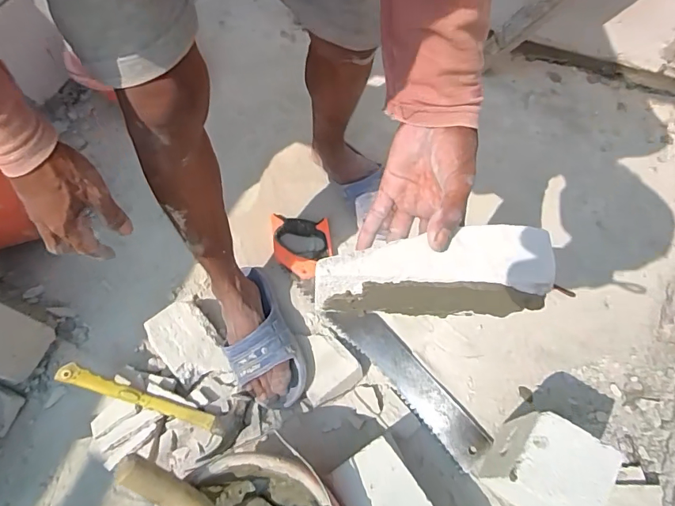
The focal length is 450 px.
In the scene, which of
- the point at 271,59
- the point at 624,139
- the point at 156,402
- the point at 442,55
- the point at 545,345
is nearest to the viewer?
the point at 442,55

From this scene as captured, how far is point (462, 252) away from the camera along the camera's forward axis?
371 millimetres

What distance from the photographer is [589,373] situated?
2.421 ft

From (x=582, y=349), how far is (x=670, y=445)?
0.569 ft

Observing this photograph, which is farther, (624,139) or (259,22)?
(259,22)

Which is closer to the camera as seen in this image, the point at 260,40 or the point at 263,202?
the point at 263,202

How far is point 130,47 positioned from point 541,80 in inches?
35.65

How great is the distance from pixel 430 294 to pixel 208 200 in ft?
1.14

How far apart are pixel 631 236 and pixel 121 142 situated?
1.08 metres

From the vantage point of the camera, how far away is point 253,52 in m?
1.12

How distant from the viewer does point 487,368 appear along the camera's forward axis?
75.8 centimetres

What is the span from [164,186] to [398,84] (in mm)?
308

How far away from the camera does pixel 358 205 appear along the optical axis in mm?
868

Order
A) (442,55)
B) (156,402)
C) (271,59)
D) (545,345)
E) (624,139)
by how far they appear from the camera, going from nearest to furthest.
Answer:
1. (442,55)
2. (156,402)
3. (545,345)
4. (624,139)
5. (271,59)

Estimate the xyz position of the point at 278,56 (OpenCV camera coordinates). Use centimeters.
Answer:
(-14.5, -48.8, 111.8)

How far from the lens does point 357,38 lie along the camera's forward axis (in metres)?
0.50

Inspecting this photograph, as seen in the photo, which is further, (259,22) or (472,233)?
(259,22)

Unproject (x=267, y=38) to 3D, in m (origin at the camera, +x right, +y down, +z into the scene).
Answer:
(-0.175, -0.540, 1.132)

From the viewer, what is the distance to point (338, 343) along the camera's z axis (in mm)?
767

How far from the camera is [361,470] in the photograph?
59.5cm

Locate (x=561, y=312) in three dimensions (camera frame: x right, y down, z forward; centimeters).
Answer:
(39.1, 10.5, 78.7)

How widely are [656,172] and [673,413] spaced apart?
45.8 cm

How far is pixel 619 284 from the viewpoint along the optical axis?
800mm
